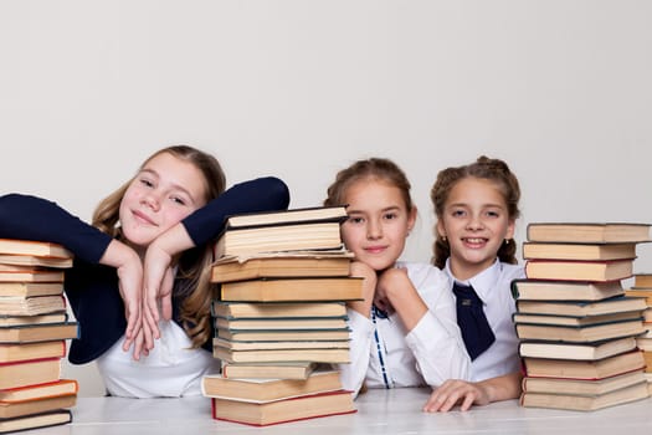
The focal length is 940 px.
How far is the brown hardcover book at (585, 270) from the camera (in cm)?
256.4
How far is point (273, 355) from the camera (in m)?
2.400
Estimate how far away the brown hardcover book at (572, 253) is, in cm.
256.8
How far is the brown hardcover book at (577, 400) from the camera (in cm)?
258.6
